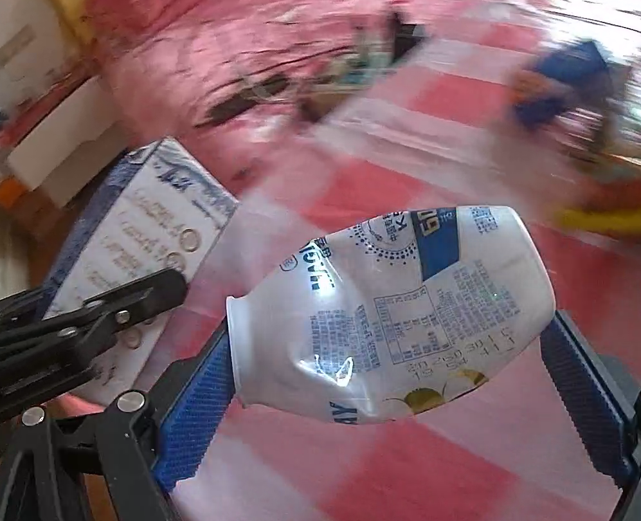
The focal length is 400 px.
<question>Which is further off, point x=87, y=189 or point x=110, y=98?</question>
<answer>Point x=87, y=189.</answer>
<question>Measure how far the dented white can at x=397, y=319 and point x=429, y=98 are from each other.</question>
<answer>21 centimetres.</answer>
